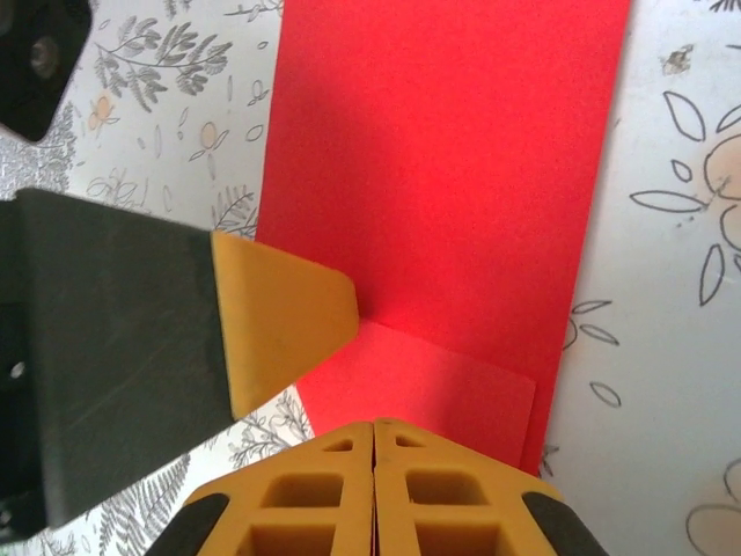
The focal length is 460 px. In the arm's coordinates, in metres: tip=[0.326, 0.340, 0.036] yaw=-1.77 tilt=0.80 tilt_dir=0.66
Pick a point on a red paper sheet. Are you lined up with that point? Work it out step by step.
Red paper sheet: at (438, 126)
Spot straight below the gripper: (423, 422)
Error right in the picture: about 0.005 m
Error up in the picture: about 0.069 m
Picture right, in the arm's axes = (cos(yaw), sin(yaw)) = (cos(-1.77), sin(-1.77)) = (-0.198, -0.980)
Picture up, in the arm's axes = (-sin(yaw), cos(yaw)) = (0.980, -0.198)
Move = error right * picture right + error up * picture up = 0.005 * (-0.198, -0.980) + 0.069 * (0.980, -0.198) = (0.067, -0.019) m
New position = tip + move = (0.326, 0.340) + (0.067, -0.019) = (0.393, 0.321) m
Length of the move = sqrt(0.067^2 + (-0.019)^2) = 0.070 m
Lined up (within 0.02 m)? 0.070 >= 0.02, so no
